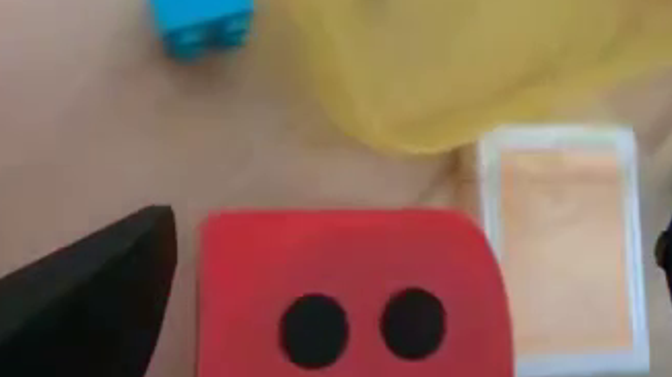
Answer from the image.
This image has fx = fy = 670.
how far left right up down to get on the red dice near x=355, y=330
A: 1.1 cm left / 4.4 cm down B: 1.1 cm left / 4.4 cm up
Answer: A: 1.1 cm left / 4.4 cm down
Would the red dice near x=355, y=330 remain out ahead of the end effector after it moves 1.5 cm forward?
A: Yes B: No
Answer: A: Yes
